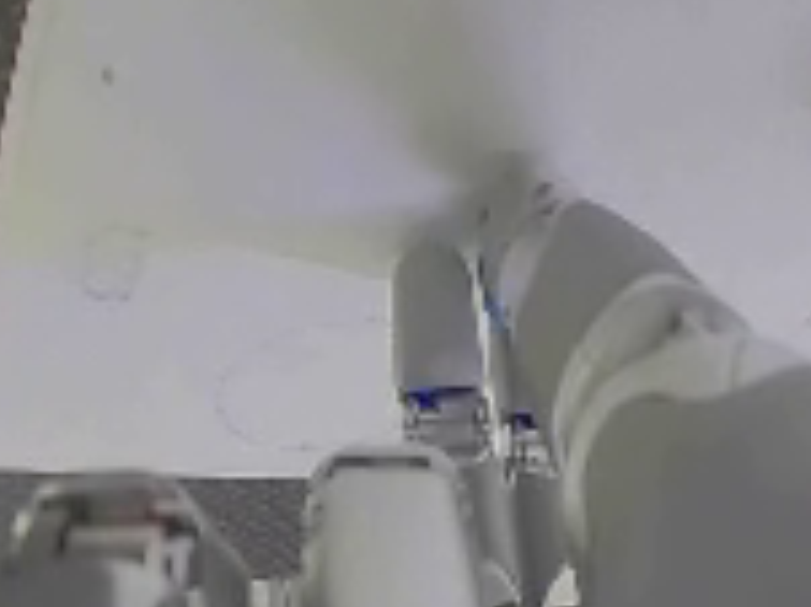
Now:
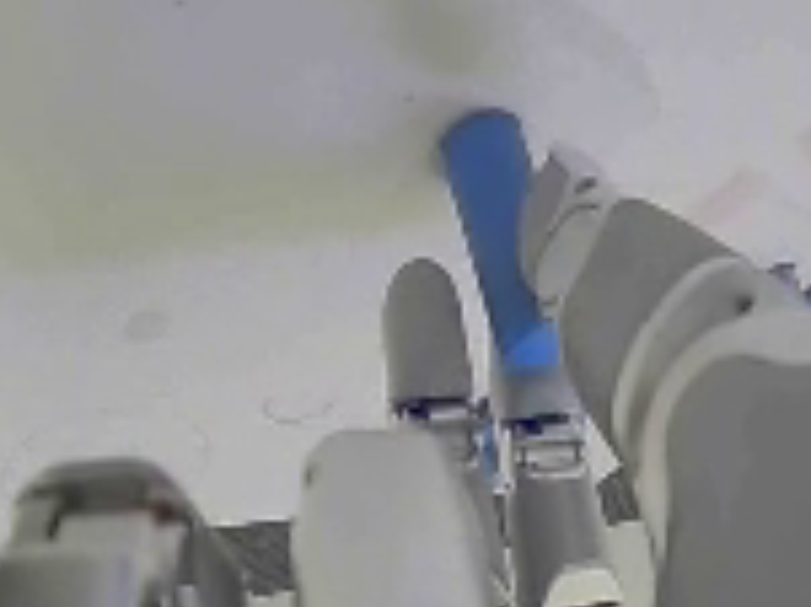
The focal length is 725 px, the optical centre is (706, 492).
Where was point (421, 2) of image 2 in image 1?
out of view
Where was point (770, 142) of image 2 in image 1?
out of view
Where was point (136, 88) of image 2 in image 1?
out of view
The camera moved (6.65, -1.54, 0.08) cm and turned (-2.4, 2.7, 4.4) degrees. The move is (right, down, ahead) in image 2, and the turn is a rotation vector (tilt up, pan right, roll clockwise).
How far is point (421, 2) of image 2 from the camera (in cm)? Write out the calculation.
Same point in image 1: out of view, so can't triangulate
Estimated depth ≈ 10.4 cm
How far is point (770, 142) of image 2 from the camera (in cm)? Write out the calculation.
Same point in image 1: out of view, so can't triangulate
Estimated depth ≈ 19.3 cm
